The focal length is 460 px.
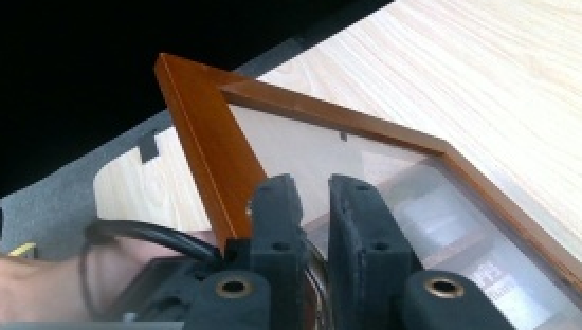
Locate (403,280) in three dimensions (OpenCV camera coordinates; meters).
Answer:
(0.019, 0.020, 0.079)

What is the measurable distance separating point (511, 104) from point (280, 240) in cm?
35.6

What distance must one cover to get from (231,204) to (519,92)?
12.79 inches

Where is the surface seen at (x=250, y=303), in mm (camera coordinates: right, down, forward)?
(-6, 20, 66)

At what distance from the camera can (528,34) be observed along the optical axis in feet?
1.412

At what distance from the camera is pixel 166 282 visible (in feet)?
0.445

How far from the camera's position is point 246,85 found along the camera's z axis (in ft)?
0.764

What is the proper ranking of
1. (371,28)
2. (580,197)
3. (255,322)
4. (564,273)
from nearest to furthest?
(255,322)
(564,273)
(580,197)
(371,28)

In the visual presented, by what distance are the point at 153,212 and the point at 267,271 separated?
384 millimetres

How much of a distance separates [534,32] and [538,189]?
17.8 centimetres

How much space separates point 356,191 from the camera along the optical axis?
104 millimetres

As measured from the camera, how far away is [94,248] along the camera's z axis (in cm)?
21.0

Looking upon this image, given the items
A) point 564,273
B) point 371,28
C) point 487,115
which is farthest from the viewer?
point 371,28

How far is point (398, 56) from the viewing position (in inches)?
18.59

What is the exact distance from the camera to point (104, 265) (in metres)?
0.198

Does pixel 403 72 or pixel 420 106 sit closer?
pixel 420 106

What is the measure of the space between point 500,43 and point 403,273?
41.7 cm

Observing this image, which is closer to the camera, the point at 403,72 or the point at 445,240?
the point at 445,240

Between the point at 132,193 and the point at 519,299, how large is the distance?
14.36 inches

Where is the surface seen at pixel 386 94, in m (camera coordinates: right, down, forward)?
(0.089, -0.066, 0.441)

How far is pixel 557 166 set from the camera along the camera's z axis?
333 mm

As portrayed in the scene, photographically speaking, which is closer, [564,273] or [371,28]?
[564,273]

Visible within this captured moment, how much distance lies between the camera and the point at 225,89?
21.7 cm
